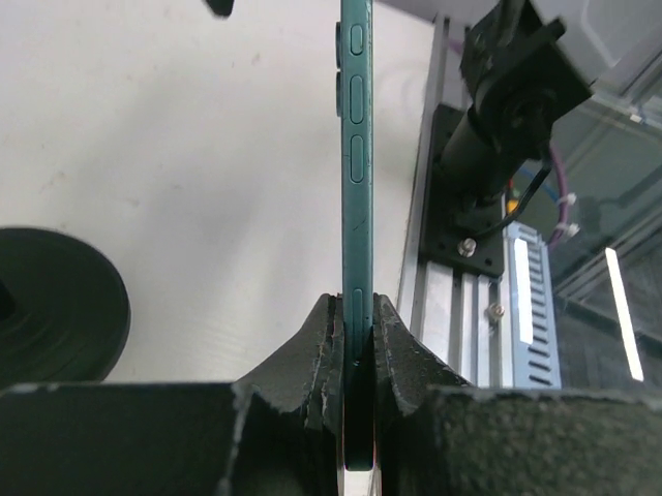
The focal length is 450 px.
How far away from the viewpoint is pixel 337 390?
0.093m

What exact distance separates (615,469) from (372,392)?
86 millimetres

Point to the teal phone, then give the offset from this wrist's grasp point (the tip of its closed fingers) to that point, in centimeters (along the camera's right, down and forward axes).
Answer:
(356, 155), offset (-0.4, -4.3, -3.4)

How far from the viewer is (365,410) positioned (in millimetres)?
113

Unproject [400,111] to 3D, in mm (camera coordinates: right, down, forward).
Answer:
(70, -135, 439)

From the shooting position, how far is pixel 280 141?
0.372 metres

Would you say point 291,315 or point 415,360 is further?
point 291,315

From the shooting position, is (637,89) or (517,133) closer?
(517,133)

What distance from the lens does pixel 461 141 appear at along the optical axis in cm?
35.5

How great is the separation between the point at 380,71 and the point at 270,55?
0.377ft

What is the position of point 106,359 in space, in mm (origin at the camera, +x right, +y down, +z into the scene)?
(-114, 57, 236)

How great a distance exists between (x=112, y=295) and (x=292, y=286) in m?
0.104

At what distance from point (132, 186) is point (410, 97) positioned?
0.927ft

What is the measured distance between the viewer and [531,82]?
11.06 inches

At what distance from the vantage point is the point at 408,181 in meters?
0.385

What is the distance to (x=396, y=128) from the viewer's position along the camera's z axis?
0.422m

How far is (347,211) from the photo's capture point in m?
0.116

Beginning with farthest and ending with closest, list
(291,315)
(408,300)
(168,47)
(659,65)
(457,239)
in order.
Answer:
1. (659,65)
2. (168,47)
3. (457,239)
4. (408,300)
5. (291,315)
